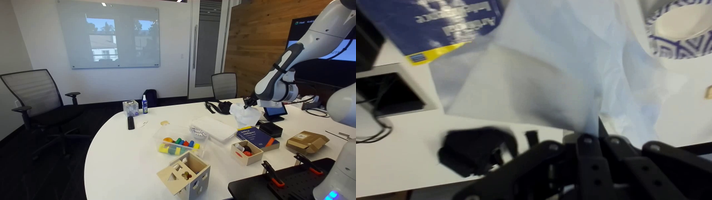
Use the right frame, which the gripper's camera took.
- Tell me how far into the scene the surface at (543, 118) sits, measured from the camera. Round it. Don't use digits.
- fourteen centimetres
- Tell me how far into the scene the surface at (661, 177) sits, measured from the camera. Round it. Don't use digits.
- nine centimetres
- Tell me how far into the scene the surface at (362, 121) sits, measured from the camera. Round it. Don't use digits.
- sixty-four centimetres
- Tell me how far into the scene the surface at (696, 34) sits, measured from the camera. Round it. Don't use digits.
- forty-eight centimetres
